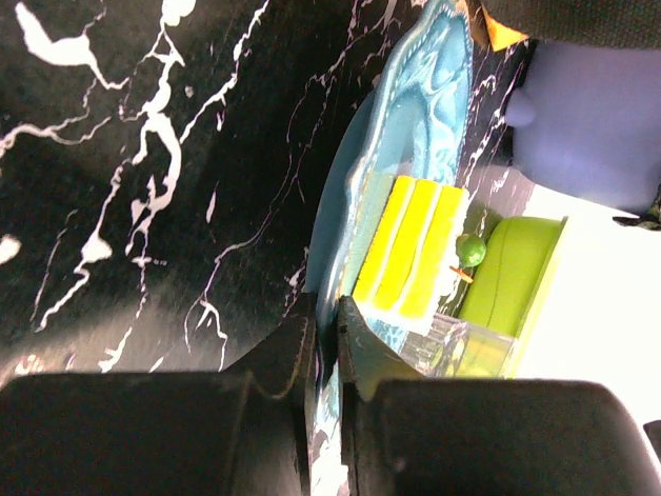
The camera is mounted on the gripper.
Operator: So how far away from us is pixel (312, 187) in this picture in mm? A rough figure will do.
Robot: approximately 184 mm
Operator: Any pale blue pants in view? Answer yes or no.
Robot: no
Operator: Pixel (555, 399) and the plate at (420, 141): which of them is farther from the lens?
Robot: the plate at (420, 141)
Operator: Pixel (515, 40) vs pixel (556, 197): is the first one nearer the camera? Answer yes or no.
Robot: yes
